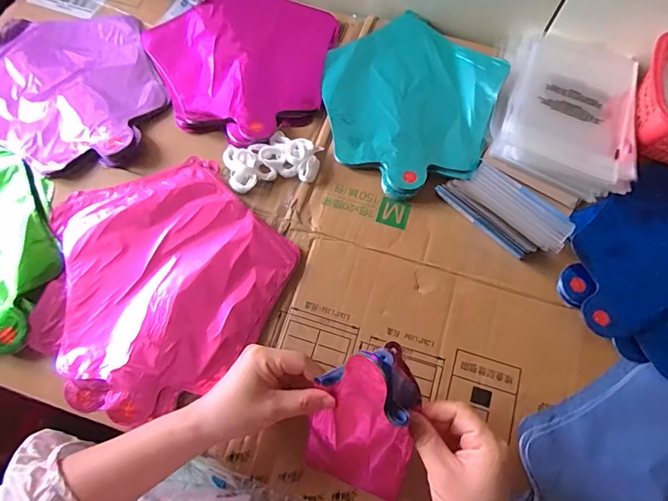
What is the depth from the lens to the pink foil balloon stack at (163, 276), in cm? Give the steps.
Edges: (65, 398), (254, 213)
Real span across the line of sight ≈ 27.0 cm
Span in pixels = √((254 − 65)² + (398 − 213)²) = 264 px
Focal length ≈ 420 px
Depth = focal length × real span ÷ span in pixels = 420 × 27.0 ÷ 264 = 43.0 cm
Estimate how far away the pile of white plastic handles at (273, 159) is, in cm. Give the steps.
Edges: (224, 165), (323, 149)
Real span across the line of sight ≈ 11.5 cm
Span in pixels = √((323 − 224)² + (165 − 149)²) = 100 px
Depth = focal length × real span ÷ span in pixels = 420 × 11.5 ÷ 100 = 48.3 cm
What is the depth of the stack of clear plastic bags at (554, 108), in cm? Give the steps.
Edges: (578, 41), (578, 198)
Real span across the line of sight ≈ 19.0 cm
Span in pixels = 198 − 41 = 157 px
Depth = focal length × real span ÷ span in pixels = 420 × 19.0 ÷ 157 = 50.8 cm
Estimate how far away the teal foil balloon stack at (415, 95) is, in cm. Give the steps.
Edges: (323, 72), (509, 72)
Real span across the line of sight ≈ 22.6 cm
Span in pixels = 509 − 323 = 186 px
Depth = focal length × real span ÷ span in pixels = 420 × 22.6 ÷ 186 = 51.0 cm
